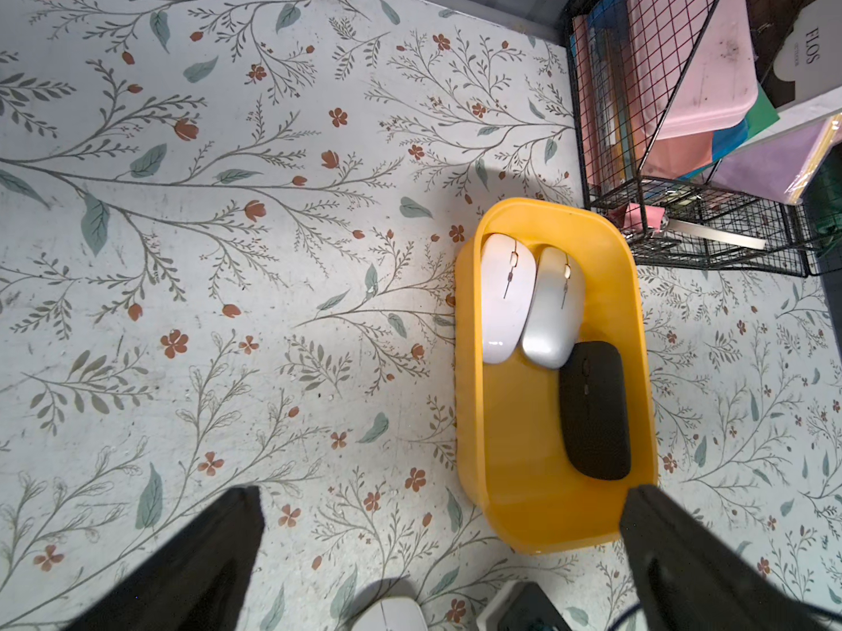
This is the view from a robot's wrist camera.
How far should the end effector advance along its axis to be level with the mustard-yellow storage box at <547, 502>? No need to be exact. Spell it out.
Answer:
fifteen centimetres
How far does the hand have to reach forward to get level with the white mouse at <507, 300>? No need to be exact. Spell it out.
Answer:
twenty-two centimetres
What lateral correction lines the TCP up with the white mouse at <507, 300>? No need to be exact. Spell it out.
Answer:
right: six centimetres
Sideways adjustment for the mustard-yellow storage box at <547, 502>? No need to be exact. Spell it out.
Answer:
right: nine centimetres
